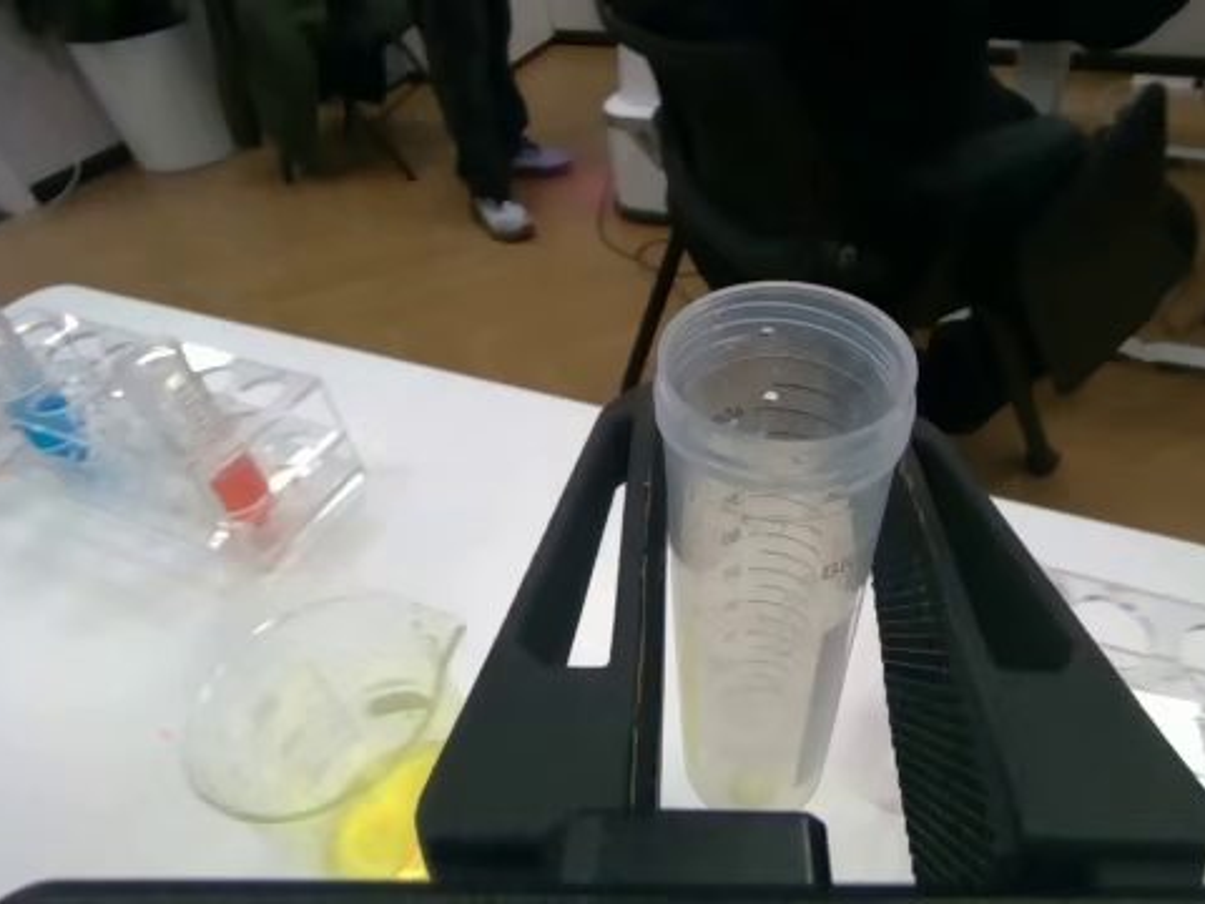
the test tube near x=169, y=392 span: 10.7cm
